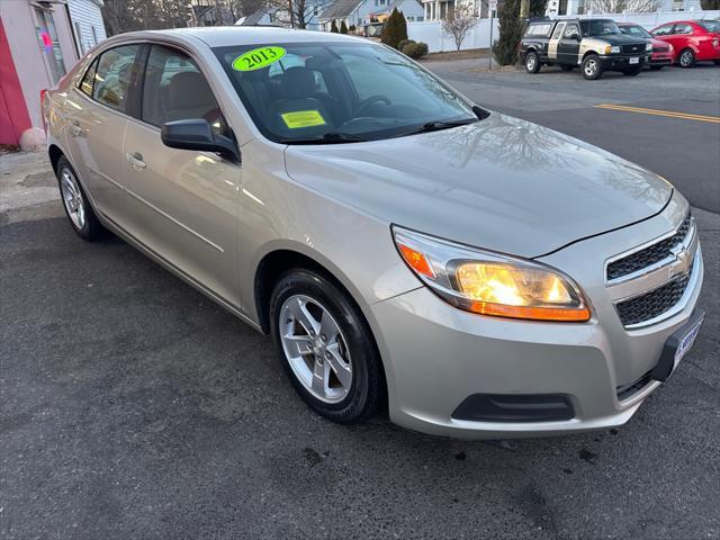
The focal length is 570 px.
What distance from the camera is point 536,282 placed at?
76.0 inches

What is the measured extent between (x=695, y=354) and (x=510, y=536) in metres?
1.71

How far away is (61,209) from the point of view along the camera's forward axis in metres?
5.75

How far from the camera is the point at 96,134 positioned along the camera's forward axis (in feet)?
12.6

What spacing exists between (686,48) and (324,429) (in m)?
22.9

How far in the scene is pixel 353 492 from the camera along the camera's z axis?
2.25 m

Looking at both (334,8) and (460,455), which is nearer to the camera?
(460,455)

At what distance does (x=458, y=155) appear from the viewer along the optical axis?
2.62 m

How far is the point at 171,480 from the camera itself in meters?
2.30

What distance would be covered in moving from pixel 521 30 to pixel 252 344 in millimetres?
25224

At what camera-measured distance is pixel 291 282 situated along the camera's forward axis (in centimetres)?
246

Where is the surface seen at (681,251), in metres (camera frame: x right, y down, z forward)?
(1.28, -0.07, 2.29)

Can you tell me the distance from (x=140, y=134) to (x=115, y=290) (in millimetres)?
1177

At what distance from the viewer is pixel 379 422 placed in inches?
103

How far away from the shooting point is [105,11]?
37938 millimetres

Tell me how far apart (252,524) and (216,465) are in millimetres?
366

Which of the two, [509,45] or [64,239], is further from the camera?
[509,45]

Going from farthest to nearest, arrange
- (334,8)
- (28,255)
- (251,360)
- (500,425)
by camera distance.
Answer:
1. (334,8)
2. (28,255)
3. (251,360)
4. (500,425)

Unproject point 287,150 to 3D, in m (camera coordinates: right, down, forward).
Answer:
(-0.33, -0.54, 2.58)

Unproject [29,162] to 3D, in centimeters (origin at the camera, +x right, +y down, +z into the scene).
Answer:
(-460, -150, 796)

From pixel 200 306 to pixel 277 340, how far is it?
117cm

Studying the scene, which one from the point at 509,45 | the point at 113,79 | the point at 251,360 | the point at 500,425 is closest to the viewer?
the point at 500,425

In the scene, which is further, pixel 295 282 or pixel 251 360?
pixel 251 360
